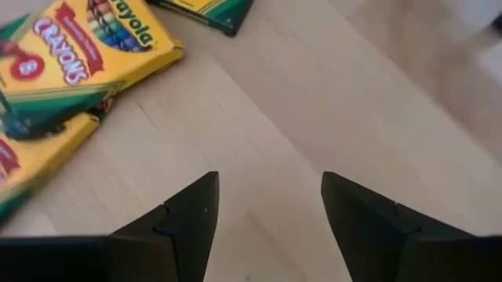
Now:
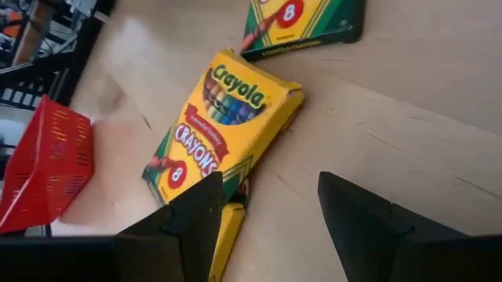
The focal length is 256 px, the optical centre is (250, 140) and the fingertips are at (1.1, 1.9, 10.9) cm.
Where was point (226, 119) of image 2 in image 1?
[109, 41]
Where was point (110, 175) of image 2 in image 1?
out of view
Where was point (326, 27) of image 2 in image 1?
[217, 16]
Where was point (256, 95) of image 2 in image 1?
[146, 35]
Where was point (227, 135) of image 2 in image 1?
[105, 55]
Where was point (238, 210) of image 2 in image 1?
[93, 120]
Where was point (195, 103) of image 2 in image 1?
[74, 7]
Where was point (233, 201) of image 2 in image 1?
[90, 112]
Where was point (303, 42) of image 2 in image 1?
[197, 16]
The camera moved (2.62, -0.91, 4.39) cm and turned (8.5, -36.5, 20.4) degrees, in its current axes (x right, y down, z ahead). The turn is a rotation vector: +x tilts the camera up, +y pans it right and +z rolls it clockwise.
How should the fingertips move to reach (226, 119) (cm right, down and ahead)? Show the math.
Match in image 1: (109, 41)
Lens distortion: small
Without the rotation = (109, 41) rotated by (-8.5, 36.5, -20.4) degrees = (268, 112)
Shift in x = 268 - 226 = 42 px
Pixels from centre = 268 - 250 = 18 px
Depth = (focal length × move right - pixels from centre × move ahead) / shift = (256 × 2.62 - 18 × 4.39) / 42 = (670.72 - 79.02) / 42 = 591.7 / 42 = 14.1 cm
Right of the camera = (x - centre x) × depth / focal length = (226 - 250) × 14.1 / 256 = -1.3 cm
Down from the camera = (y - centre y) × depth / focal length = (119 - 140) × 14.1 / 256 = -1.2 cm
Offset = (right, down, depth) - fingertips = (-1.3, -1.2, 14.1) - (1.1, 1.9, 10.9) = (-2.4, -3.1, 3.2) cm
Would the fingertips close on that exact spot? no
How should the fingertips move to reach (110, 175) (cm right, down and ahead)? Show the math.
Match in image 1: out of view, so can't triangulate
Depth ≈ 26.8 cm
Right of the camera = (x - centre x) × depth / focal length = (110 - 250) × 26.8 / 256 = -14.7 cm
Down from the camera = (y - centre y) × depth / focal length = (175 - 140) × 26.8 / 256 = 3.7 cm
Offset = (right, down, depth) - fingertips = (-14.7, 3.7, 26.8) - (1.1, 1.9, 10.9) = (-15.8, 1.8, 15.9) cm
Would the fingertips close on that exact spot? no
